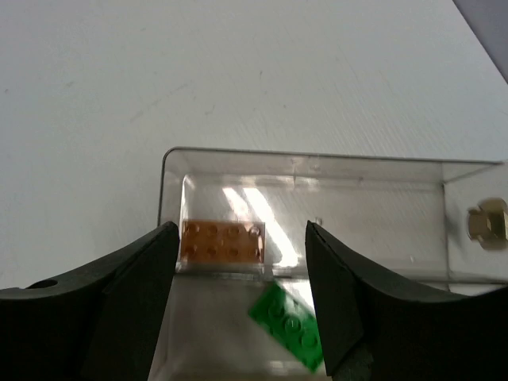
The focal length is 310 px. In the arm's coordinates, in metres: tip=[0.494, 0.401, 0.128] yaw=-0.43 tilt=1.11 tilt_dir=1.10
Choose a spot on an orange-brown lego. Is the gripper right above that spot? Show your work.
Orange-brown lego: at (209, 241)
Going straight down, the gripper lands at: (237, 242)
Gap right in the picture ≈ -0.022 m
Gap up in the picture ≈ 0.000 m
Picture right, in the arm's axes = (cos(yaw), sin(yaw)) = (cos(-0.43), sin(-0.43)) = (0.909, -0.417)
Picture up, in the arm's axes = (-sin(yaw), cos(yaw)) = (0.417, 0.909)
Move = gap right * picture right + gap up * picture up = -0.022 * (0.909, -0.417) + 0.000 * (0.417, 0.909) = (-0.020, 0.009) m
Target = tip + move = (0.494, 0.401) + (-0.020, 0.009) = (0.474, 0.410) m
Distance to move = sqrt((-0.020)^2 + 0.009^2) = 0.022 m
Lined up (within 0.02 m)? 0.022 >= 0.02, so no
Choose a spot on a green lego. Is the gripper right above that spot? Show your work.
Green lego: at (286, 319)
Going straight down, the gripper lands at: (237, 242)
Gap right in the picture ≈ 0.037 m
Gap up in the picture ≈ -0.056 m
Picture right, in the arm's axes = (cos(yaw), sin(yaw)) = (cos(-0.43), sin(-0.43)) = (0.909, -0.417)
Picture up, in the arm's axes = (-sin(yaw), cos(yaw)) = (0.417, 0.909)
Move = gap right * picture right + gap up * picture up = 0.037 * (0.909, -0.417) + (-0.056) * (0.417, 0.909) = (0.010, -0.066) m
Target = tip + move = (0.494, 0.401) + (0.010, -0.066) = (0.504, 0.335) m
Distance to move = sqrt(0.010^2 + (-0.066)^2) = 0.067 m
Lined up (within 0.02 m)? 0.067 >= 0.02, so no
